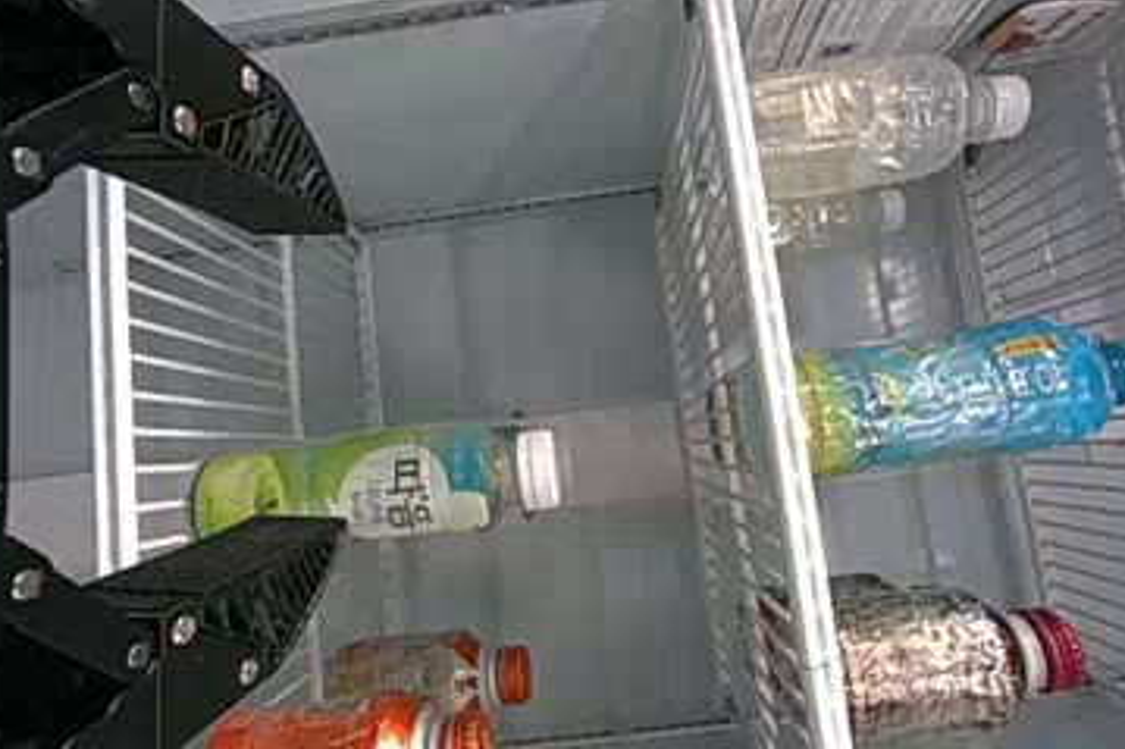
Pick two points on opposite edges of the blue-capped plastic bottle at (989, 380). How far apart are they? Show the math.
Actual size ≈ 6.2 cm
Edge pixels: (981, 326), (1001, 453)
Size in pixels = √((1001 - 981)² + (453 - 326)²) = 129 px
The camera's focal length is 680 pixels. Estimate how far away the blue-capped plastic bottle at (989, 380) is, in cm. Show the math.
Depth = focal length · actual size / size in pixels = 680 · 6.2 / 129 = 32.7 cm
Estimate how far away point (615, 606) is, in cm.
60.2
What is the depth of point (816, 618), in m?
0.260
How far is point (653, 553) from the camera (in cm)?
60.4
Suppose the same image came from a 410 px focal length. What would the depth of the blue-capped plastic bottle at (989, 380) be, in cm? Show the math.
Depth = focal length · actual size / size in pixels = 410 · 6.2 / 129 = 19.7 cm
